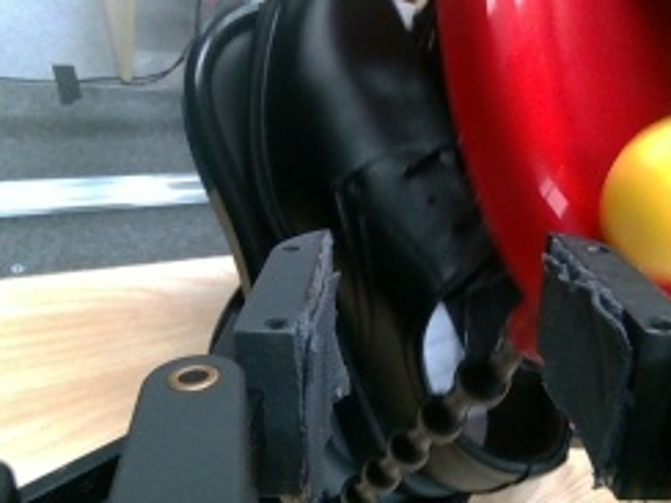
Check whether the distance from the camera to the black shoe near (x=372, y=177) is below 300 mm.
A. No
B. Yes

B

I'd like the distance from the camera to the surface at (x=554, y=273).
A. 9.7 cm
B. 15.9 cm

A

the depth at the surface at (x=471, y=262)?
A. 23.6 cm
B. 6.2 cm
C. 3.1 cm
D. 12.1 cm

A

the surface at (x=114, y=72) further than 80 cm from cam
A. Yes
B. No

A

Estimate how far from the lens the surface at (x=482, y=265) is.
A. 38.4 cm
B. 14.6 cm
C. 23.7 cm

C

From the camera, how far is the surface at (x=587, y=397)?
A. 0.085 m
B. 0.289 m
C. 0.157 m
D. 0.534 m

A

